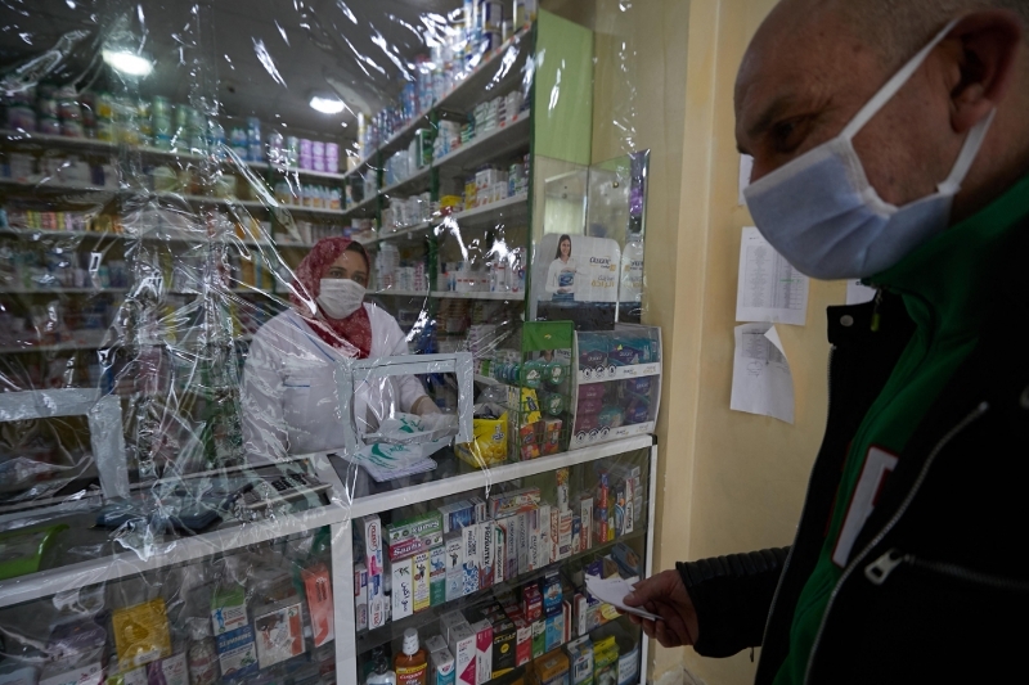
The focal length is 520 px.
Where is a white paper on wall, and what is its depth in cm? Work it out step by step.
Pixel: (768, 284)
Edges: (744, 229), (796, 325)
Size in pixels = √((796 - 744)² + (325 - 229)²) = 109 px
True size ≈ 32.8 cm
Depth = focal length · true size / size in pixels = 520 · 32.8 / 109 = 156.5 cm
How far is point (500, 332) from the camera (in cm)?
152.3
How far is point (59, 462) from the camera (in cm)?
111.0
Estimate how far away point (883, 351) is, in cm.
82.1
